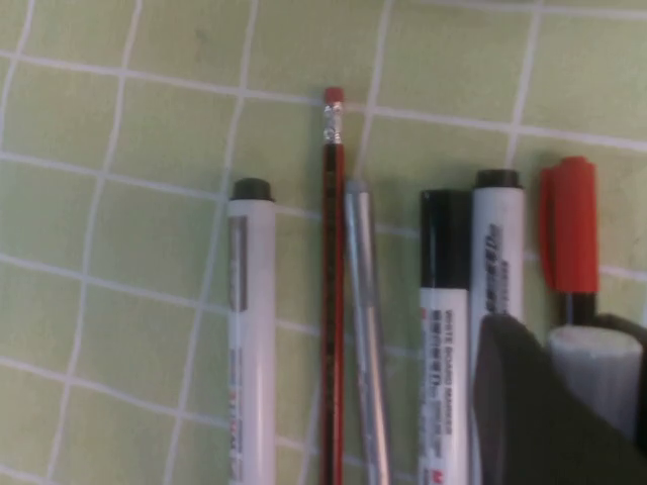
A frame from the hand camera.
Measured from the camera, pixel (x=327, y=113) sits behind pixel (x=607, y=365) by 12.2 cm.
Measured from the camera, pixel (x=382, y=124) sits behind pixel (x=516, y=463) by 15.4 cm.
The camera is separated from pixel (x=552, y=96) by 20.5 cm.
The photo places pixel (x=350, y=105) at a depth of 22.3 cm.
The photo places pixel (x=434, y=423) at a depth of 19.6 cm.
The estimated distance from pixel (x=516, y=463) to pixel (x=327, y=113) is 17.5 cm.
